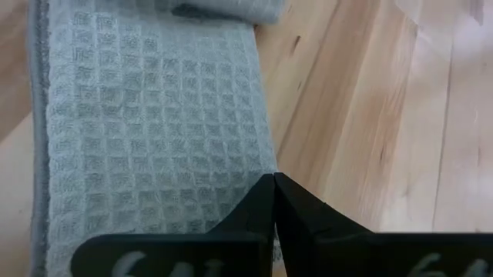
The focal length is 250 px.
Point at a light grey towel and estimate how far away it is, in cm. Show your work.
Location: (156, 143)
Edges: (36, 138), (270, 135)
Size in the image = √((270 - 36)² + (138 - 135)²) = 234 px
Real size ≈ 9.4 cm
Distance from the camera = focal length × real size / size in the image = 250 × 9.4 / 234 = 10.0 cm
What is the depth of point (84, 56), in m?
0.098
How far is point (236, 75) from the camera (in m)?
0.125
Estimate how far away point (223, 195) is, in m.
0.109
